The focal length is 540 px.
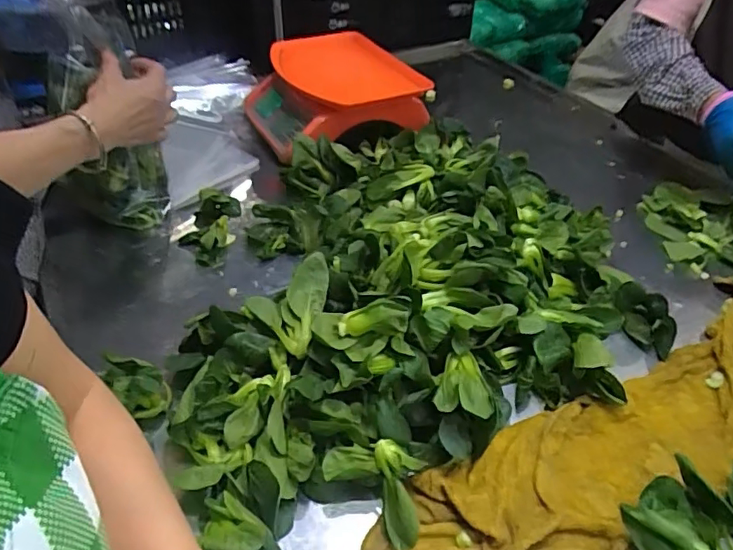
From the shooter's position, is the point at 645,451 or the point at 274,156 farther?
the point at 274,156

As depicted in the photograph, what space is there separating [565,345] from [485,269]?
0.411 feet

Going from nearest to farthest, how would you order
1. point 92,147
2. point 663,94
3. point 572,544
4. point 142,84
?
point 572,544 < point 92,147 < point 142,84 < point 663,94

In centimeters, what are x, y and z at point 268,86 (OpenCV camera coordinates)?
(-20.0, -38.4, 110.6)

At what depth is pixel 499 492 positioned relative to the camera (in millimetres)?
515

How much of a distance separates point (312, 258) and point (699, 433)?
465 mm

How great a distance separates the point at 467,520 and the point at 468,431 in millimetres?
89

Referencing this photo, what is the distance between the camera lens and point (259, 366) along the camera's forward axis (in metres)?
0.586

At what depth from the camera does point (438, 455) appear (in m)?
0.546

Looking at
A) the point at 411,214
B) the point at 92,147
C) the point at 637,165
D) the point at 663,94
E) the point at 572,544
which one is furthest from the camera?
the point at 637,165

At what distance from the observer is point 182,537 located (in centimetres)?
29.8

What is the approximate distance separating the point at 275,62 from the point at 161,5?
271 mm

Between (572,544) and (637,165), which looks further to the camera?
(637,165)

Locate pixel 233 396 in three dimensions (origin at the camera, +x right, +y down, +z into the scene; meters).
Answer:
(-0.136, 0.124, 0.557)

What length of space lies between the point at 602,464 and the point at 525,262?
239 mm

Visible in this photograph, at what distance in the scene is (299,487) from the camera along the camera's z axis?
0.517 meters

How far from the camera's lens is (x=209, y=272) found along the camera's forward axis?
78.4 cm

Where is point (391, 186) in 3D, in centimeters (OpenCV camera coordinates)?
(3.5, -12.7, 77.9)

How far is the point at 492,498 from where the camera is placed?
51.0 centimetres

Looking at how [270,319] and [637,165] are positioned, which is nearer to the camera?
[270,319]

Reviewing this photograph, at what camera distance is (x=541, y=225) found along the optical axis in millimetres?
678

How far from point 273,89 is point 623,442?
886 mm

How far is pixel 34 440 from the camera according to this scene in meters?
0.210
